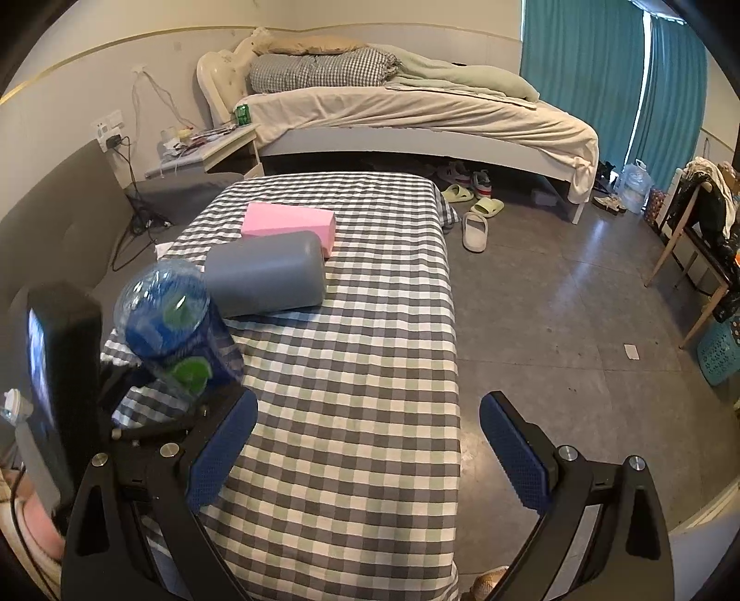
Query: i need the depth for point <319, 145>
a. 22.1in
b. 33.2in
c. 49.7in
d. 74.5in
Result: c
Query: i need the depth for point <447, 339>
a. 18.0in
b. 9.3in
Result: b
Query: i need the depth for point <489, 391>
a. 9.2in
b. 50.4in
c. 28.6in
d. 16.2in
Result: c
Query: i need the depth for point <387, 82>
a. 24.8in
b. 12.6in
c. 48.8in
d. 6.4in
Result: c
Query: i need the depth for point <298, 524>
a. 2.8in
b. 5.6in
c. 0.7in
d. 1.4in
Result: b
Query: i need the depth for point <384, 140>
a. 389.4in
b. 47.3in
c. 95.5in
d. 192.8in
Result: b
